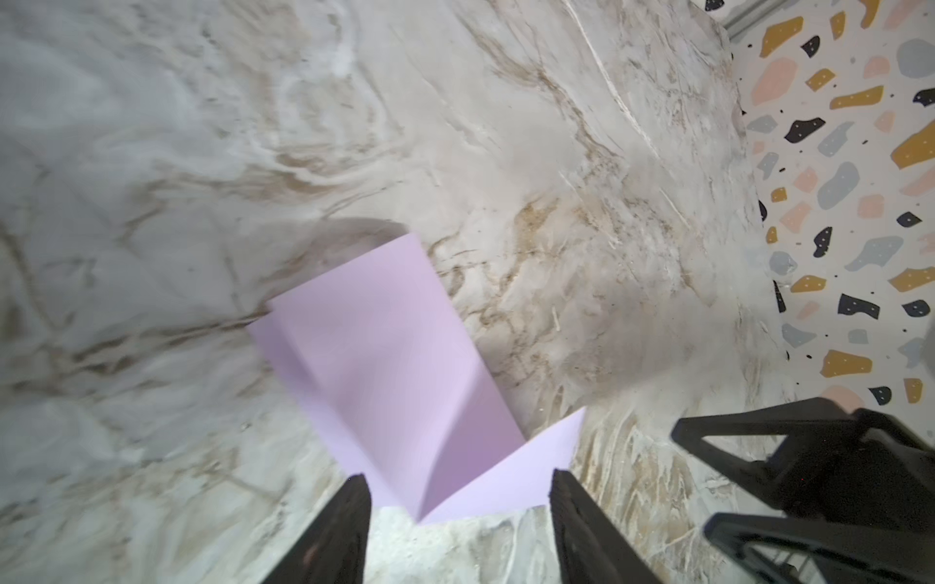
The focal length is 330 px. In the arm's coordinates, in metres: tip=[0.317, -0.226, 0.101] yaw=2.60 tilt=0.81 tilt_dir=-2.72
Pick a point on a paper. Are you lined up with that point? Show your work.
Paper: pixel (399, 363)
Spot straight below the gripper: (367, 441)
Error right in the image ≈ 0.015 m
Error up in the image ≈ 0.037 m
Image right, in the arm's axes = (cos(yaw), sin(yaw)) = (cos(2.60), sin(2.60)) = (-0.857, 0.516)
Image up, in the arm's axes = (-sin(yaw), cos(yaw)) = (-0.516, -0.857)
Move = error right × image right + error up × image up = 0.015 × (-0.857, 0.516) + 0.037 × (-0.516, -0.857) = (-0.032, -0.024) m
New position = tip + move = (0.317, -0.226) + (-0.032, -0.024) = (0.285, -0.250) m
Distance to move = √((-0.032)² + (-0.024)²) = 0.040 m
Lined up (within 0.02 m)? 0.040 ≥ 0.02, so no
